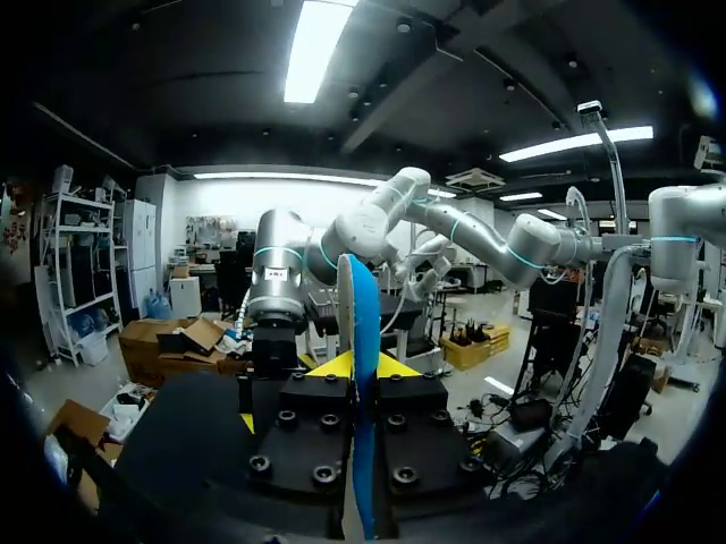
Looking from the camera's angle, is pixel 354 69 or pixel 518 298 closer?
pixel 354 69

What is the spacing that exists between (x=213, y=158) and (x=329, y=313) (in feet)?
13.94

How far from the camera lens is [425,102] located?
303.6 cm

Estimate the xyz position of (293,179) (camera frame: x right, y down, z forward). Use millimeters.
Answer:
(-1514, -1812, 4652)

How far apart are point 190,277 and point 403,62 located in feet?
14.71

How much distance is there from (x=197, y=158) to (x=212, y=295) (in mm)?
2697

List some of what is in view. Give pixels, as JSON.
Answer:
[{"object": "insole", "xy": [363, 306]}]

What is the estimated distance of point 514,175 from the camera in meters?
4.39

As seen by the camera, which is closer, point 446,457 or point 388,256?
point 446,457

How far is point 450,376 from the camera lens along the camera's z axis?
1.97 meters

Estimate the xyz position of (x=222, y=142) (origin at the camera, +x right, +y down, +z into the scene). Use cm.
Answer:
(-277.1, -240.8, 360.9)

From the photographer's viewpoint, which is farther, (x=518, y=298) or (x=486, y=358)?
(x=518, y=298)

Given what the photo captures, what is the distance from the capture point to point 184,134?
3111 mm

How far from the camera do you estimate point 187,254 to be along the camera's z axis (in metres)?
3.90

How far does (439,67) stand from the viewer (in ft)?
5.58

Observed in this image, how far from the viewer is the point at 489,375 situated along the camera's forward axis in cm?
189.4

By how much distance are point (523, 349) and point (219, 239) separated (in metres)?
5.41

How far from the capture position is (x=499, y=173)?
4.50m
